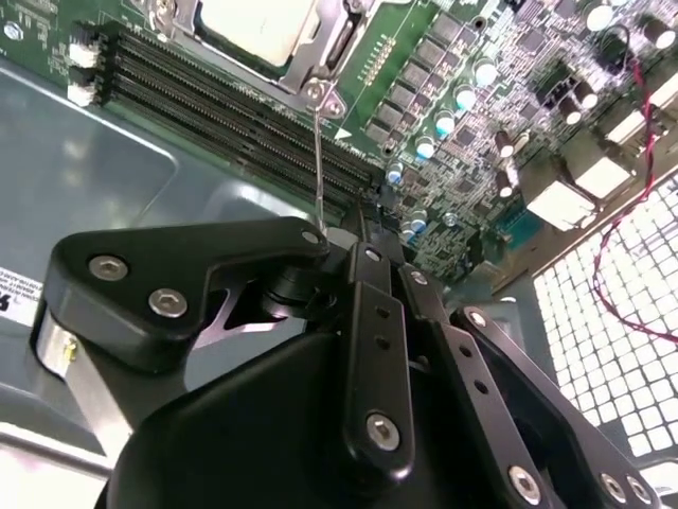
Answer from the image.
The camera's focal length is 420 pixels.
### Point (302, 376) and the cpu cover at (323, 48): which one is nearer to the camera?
Point (302, 376)

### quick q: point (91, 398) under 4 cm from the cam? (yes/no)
No

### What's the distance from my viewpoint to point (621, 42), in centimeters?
15.4 cm

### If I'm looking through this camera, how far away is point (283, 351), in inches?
3.1 in

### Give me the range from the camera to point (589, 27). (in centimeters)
15.0 cm

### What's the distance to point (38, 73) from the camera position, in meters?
0.207 m

